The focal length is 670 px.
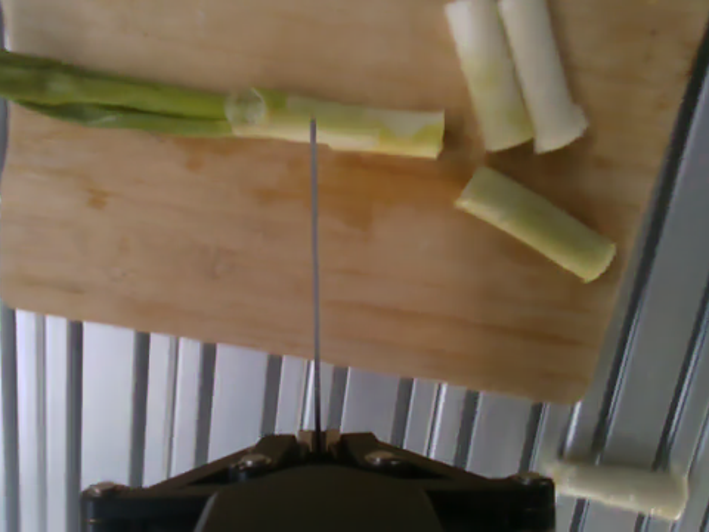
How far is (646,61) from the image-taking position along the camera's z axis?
0.320 metres

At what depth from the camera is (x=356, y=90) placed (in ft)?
1.073

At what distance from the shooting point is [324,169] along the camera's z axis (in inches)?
13.50

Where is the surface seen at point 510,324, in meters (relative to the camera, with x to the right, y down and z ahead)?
(0.086, 0.032, 0.374)

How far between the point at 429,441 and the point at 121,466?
194 mm

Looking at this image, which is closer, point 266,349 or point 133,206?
point 133,206

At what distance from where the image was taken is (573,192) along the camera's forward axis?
1.132ft

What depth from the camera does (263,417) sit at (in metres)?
0.408

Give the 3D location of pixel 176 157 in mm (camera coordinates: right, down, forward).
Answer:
(-92, -56, 341)

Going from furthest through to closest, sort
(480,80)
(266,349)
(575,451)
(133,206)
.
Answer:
(575,451)
(266,349)
(133,206)
(480,80)

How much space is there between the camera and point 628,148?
1.103 feet

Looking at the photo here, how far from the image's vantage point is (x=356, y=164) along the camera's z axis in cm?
34.2

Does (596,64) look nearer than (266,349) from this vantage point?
Yes

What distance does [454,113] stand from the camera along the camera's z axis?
1.086ft

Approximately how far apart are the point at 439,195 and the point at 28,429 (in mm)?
290

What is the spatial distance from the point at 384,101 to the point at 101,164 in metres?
0.150

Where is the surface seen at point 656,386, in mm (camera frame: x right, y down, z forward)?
(175, 70, 397)

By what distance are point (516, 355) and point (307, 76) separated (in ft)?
0.628

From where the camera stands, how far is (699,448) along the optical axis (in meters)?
0.411

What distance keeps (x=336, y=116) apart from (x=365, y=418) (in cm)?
18.6

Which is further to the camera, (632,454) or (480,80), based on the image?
(632,454)

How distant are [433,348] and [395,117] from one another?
0.132 meters

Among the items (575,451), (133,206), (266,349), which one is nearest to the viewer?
(133,206)
